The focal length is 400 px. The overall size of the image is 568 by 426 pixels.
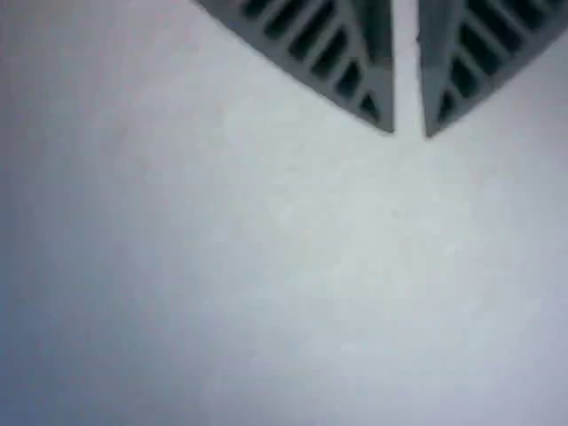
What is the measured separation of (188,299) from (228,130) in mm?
92

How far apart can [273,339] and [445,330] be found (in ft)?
0.239

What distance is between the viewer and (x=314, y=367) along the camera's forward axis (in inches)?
6.59

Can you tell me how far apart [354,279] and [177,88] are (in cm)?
13.7

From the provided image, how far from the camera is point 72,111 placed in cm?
22.3

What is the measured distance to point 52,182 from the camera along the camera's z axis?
223 millimetres

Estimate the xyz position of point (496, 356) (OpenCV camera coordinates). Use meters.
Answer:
(0.086, 0.058, 0.162)

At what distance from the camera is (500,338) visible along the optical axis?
16.5 centimetres

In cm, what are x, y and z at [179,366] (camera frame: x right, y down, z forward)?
(-4.5, 6.7, 17.4)

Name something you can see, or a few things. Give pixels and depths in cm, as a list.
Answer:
- white paper sheet (265, 284): 18.9 cm

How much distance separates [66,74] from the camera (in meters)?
0.221

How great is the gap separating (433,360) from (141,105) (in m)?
0.190

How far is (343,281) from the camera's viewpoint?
18.5 cm

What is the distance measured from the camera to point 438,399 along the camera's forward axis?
0.156 meters

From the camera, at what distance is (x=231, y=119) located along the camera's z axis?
0.717ft
